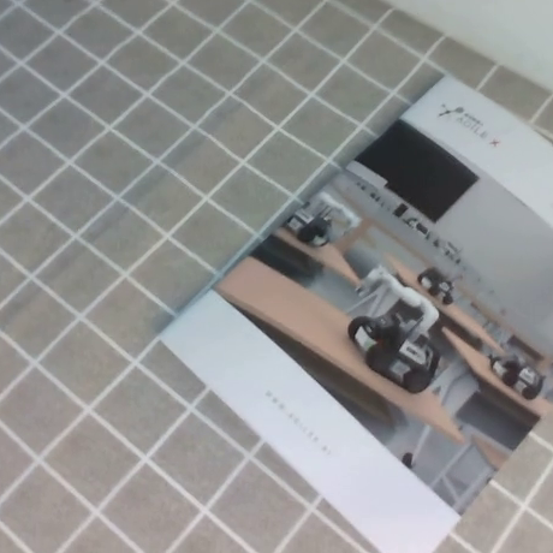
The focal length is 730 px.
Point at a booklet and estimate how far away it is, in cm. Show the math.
Position in the image: (414, 315)
Opposite edges: (284, 458), (548, 141)
Span in pixels = √((548 − 284)² + (458 − 141)²) = 413 px
Real span ≈ 28.4 cm
Distance from the camera = focal length × real span ÷ span in pixels = 730 × 28.4 ÷ 413 = 50.2 cm
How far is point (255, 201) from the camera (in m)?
0.496
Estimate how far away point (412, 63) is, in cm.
53.8
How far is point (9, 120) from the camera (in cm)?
51.5
